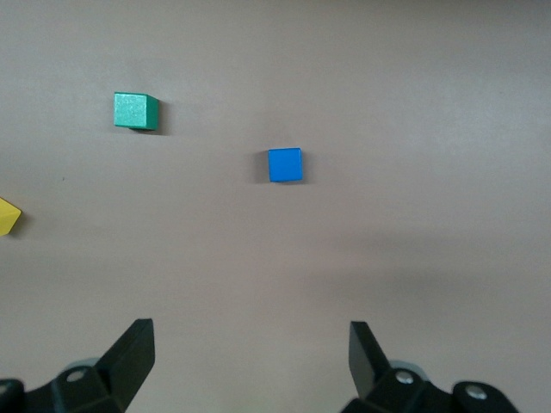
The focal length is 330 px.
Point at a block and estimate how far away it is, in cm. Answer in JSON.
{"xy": [136, 109], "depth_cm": 48.8}
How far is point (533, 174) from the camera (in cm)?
57.2
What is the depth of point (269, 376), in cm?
61.8
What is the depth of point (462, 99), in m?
0.548
